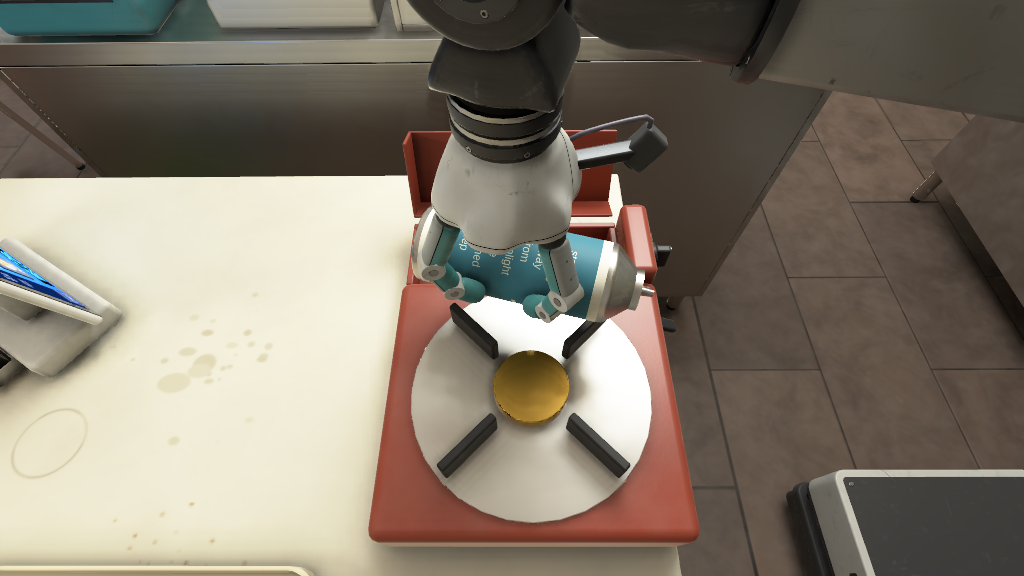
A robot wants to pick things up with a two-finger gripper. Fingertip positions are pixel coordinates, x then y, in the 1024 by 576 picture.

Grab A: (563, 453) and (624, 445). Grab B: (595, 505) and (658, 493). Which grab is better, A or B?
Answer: A

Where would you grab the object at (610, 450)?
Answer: [[582, 461], [605, 435]]

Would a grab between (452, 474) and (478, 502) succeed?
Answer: No

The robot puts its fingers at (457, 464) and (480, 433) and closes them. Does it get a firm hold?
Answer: No

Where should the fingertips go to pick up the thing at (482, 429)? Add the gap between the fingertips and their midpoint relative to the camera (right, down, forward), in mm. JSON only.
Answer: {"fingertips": [[457, 435], [481, 462]], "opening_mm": 31, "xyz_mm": [-36, 136, 406]}

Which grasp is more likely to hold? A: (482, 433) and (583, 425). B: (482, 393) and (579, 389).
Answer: B

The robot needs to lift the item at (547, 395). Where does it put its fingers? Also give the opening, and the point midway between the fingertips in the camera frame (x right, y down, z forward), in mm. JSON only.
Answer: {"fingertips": [[483, 385], [579, 393]], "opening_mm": 87, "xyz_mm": [17, 92, 436]}

